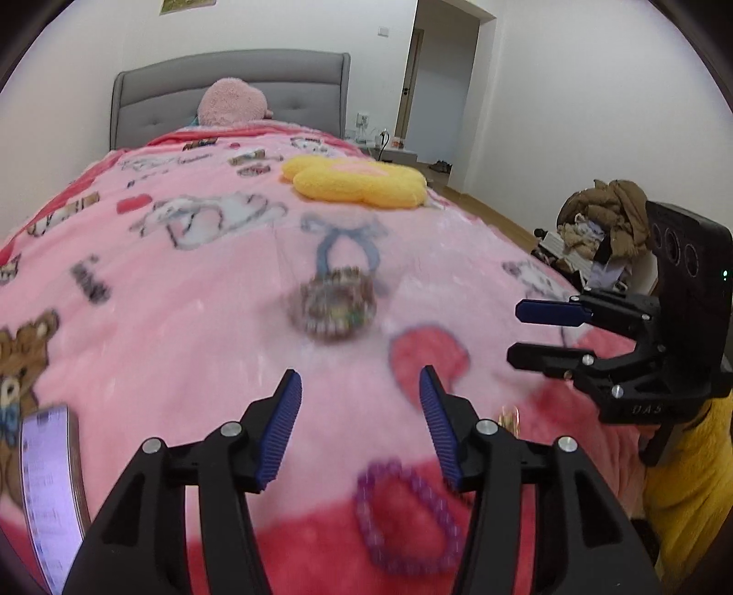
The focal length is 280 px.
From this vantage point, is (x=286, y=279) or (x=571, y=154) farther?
(x=571, y=154)

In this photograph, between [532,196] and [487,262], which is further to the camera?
[532,196]

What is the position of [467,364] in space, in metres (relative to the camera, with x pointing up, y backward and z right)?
(-0.045, -0.215, 0.085)

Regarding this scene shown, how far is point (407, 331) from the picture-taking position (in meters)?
0.24

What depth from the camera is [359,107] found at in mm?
1640

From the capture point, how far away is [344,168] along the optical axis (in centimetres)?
54.2

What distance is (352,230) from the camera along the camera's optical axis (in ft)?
1.25

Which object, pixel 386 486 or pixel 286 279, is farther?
pixel 286 279

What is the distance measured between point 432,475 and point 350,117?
211.2 cm

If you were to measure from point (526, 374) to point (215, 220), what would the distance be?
0.42m

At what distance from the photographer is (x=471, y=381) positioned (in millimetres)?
203

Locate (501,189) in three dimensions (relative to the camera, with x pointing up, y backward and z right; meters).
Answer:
(1.056, -2.125, 1.223)

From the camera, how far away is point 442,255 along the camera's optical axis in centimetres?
36.0

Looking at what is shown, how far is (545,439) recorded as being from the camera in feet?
0.53

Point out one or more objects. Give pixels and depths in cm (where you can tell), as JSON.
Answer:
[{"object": "bed", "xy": [193, 293], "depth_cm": 23.2}, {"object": "open doorway", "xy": [440, 92], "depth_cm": 283.6}, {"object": "purple bracelet", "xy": [408, 513]}, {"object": "pink plush cushion", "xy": [232, 103], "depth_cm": 111.0}, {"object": "pink cartoon-print blanket", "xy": [138, 321], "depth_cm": 19.0}, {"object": "plain white wall", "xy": [69, 69]}]

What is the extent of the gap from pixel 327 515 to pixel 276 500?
28 millimetres

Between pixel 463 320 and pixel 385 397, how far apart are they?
0.392 ft

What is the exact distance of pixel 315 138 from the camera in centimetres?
122.0
